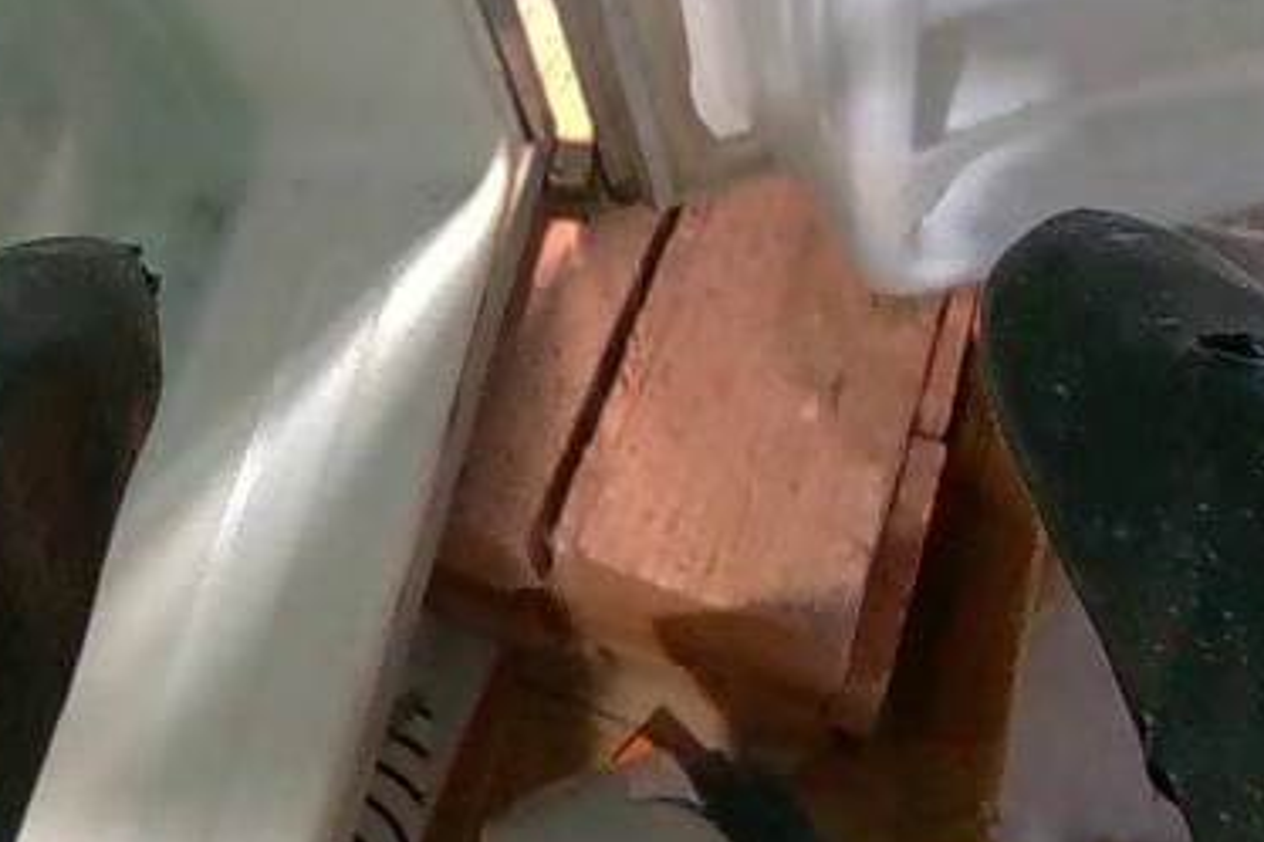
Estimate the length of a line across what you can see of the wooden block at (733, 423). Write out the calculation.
Actual span ≈ 9.1 cm
Endpoints: (614, 391), (901, 469)
Apparent span = √((901 - 614)² + (469 - 391)²) = 297 px
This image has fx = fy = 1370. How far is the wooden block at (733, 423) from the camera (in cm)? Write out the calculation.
Distance = focal length · actual span / apparent span = 1370 · 9.1 / 297 = 42.0 cm
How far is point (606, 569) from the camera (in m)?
0.418
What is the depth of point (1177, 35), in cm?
26.0
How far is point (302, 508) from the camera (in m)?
0.377
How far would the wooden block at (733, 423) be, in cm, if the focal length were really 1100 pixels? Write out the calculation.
Distance = focal length · actual span / apparent span = 1100 · 9.1 / 297 = 33.7 cm
